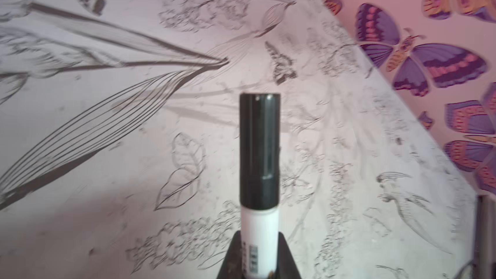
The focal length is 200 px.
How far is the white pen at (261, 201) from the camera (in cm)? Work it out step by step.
Physical size ≈ 1.2 cm
Endpoints: (240, 201), (278, 201)
Apparent size = 278 - 240 = 38 px
Distance from the camera = focal length * physical size / apparent size = 200 * 1.2 / 38 = 6.3 cm
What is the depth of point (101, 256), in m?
0.125
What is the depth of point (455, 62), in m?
0.463
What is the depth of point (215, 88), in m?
0.235
